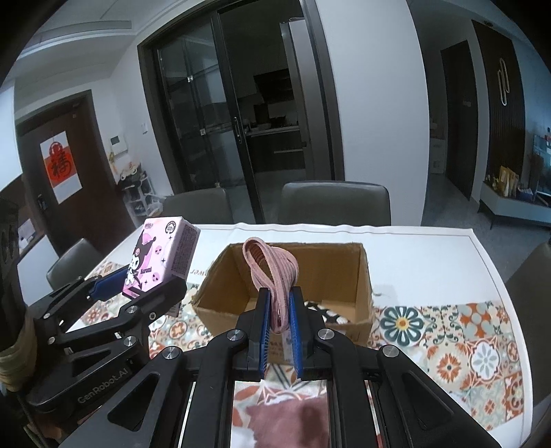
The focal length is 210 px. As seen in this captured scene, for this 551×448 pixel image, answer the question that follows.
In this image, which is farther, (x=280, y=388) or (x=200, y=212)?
(x=200, y=212)

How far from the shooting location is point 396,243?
0.516m

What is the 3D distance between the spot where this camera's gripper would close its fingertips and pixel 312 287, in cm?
26.8

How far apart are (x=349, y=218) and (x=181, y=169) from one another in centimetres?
176.4

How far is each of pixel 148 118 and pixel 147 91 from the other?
10.78 inches

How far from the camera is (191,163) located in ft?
5.810

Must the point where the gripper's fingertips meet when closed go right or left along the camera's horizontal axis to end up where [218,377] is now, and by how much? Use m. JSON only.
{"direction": "left", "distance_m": 0.020}

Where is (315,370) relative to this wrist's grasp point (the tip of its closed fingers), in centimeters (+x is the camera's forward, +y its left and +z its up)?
(-6.4, -1.2, -1.2)

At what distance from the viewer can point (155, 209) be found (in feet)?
5.964

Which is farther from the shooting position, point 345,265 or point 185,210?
point 185,210

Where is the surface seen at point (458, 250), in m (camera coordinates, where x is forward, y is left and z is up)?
(0.429, -0.498, -0.035)

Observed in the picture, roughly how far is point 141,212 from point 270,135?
7.511 feet

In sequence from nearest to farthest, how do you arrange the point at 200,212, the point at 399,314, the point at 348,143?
the point at 399,314, the point at 200,212, the point at 348,143

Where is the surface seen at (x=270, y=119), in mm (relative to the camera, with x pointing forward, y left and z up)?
(3312, 147, 2064)

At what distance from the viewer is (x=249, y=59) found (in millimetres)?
2578

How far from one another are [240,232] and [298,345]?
64.8 cm

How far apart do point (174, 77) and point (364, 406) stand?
210.0cm

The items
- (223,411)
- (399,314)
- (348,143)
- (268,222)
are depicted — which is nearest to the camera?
(223,411)

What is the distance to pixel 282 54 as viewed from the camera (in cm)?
240.9

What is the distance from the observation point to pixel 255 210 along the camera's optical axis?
1.826 metres

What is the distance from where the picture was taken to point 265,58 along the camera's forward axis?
98.84 inches

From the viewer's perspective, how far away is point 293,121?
3210 millimetres

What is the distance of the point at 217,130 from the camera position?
4.968 ft

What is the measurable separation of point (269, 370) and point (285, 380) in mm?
34

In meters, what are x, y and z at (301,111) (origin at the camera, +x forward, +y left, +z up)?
(1.384, -0.169, 0.941)

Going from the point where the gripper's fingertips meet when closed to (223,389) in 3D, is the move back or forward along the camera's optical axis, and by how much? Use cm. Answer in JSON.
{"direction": "back", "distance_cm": 7.9}

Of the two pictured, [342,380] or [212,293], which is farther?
[212,293]
